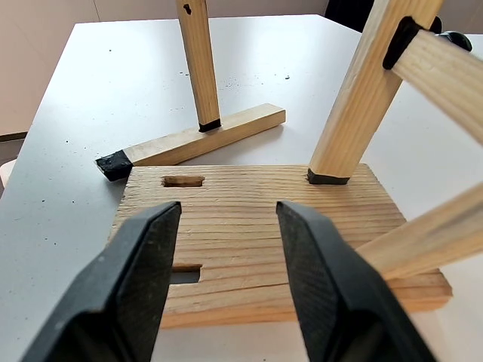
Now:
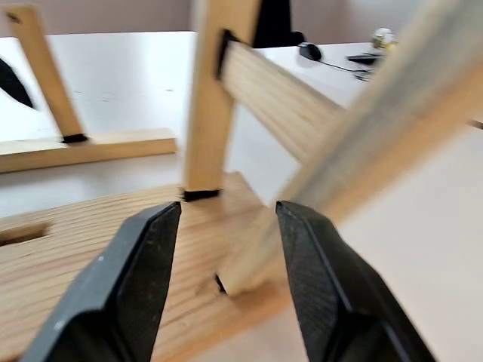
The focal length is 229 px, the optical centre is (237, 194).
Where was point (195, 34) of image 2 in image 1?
[371, 24]
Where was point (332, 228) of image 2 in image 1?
on the gripper
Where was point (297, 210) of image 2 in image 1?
on the gripper
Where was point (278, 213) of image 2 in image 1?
on the gripper
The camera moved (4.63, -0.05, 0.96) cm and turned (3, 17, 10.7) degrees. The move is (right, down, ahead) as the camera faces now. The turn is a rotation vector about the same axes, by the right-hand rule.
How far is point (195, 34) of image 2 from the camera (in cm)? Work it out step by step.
Same point in image 1: (371, 24)
Lens distortion: small
Corrected for the turn = (371, 24) rotated by (-3, -17, -10.7) degrees = (261, 44)
Disparity in x = 261 - 195 = 66 px
Pixels from centre = 261 - 237 = 24 px
Depth = (focal length * move right - pixels from centre * move ahead) / disparity = (229 * 4.63 - 24 * 0.96) / 66 = (1060.27 - 23.04) / 66 = 1037.23 / 66 = 15.7 cm
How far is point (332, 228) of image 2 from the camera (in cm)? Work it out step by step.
Same point in image 1: it moves with the camera, so can't triangulate
Estimated depth: about 7.1 cm
